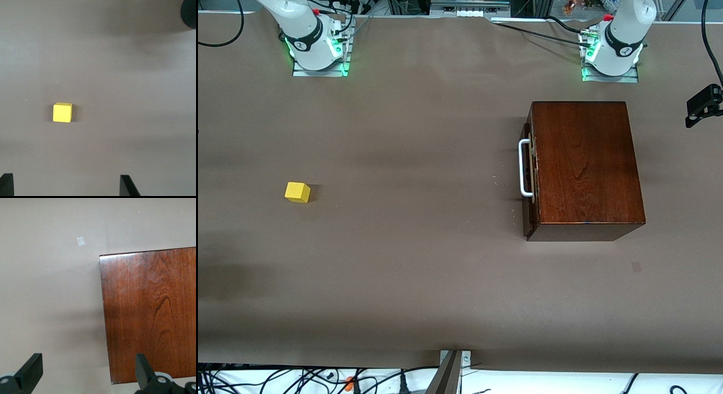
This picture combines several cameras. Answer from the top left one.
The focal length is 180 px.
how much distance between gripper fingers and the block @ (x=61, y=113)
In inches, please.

14.1 in.

